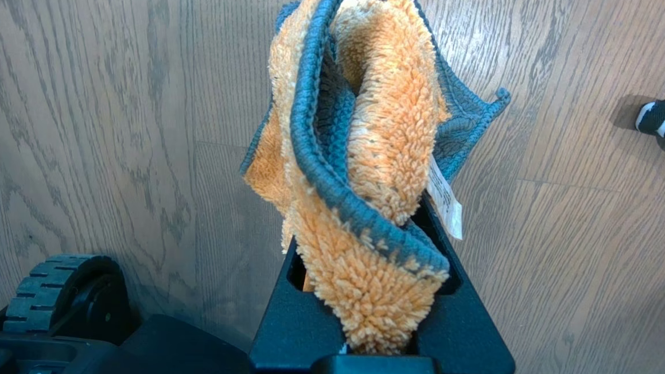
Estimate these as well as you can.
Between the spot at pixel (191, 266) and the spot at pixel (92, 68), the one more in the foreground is the spot at pixel (92, 68).
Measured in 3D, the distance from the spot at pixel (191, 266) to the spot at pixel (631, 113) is 0.558 m.
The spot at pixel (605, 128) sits 0.403 m from the camera.
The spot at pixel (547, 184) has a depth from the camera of 0.429 m.
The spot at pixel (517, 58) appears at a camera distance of 0.381 m.
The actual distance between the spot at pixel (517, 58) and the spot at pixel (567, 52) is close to 0.051 m.
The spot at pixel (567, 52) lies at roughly 0.378 m from the camera.
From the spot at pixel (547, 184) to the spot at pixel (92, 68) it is 0.536 m.
